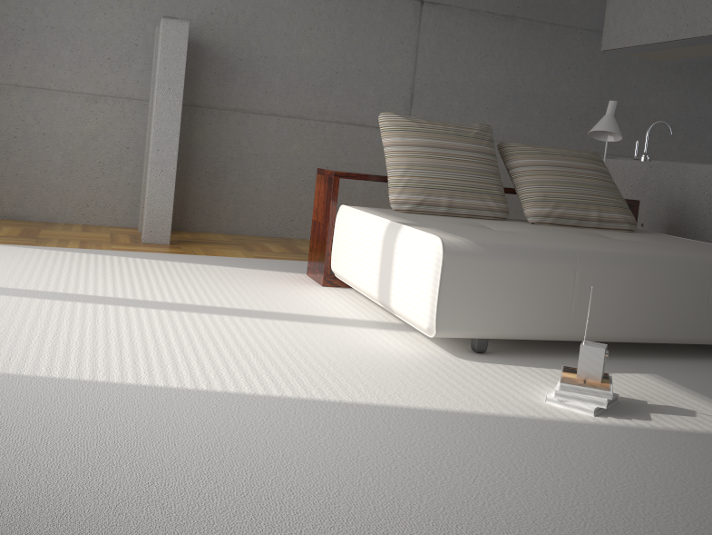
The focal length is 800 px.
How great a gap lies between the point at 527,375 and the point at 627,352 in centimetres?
89

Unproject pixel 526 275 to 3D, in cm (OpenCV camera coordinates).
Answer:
(76, 4, 358)

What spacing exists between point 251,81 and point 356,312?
11.1 feet

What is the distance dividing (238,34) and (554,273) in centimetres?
432

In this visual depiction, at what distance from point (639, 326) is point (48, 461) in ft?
9.00

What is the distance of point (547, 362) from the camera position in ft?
11.9

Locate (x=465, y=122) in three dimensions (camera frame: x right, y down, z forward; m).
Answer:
(1.06, -1.41, 7.67)

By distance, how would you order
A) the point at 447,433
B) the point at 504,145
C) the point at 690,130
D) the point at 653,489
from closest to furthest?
the point at 653,489 < the point at 447,433 < the point at 504,145 < the point at 690,130

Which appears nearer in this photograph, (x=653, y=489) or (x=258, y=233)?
(x=653, y=489)

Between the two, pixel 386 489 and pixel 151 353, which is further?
pixel 151 353

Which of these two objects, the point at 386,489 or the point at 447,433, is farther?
the point at 447,433

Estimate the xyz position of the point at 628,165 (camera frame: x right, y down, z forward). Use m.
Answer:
(2.26, -0.84, 6.58)

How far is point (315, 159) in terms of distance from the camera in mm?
7283

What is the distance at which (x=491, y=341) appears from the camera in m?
3.93

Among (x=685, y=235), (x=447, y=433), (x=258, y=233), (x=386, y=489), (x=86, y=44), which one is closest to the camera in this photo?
(x=386, y=489)

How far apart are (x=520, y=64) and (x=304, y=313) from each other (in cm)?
463

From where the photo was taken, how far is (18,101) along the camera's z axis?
6457mm

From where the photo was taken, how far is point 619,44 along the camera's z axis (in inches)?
265

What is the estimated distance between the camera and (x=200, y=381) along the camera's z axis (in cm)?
284

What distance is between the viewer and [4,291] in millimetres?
3947

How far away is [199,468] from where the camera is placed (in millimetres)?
2127

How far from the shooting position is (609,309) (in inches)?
147

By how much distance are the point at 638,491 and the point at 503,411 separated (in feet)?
2.16
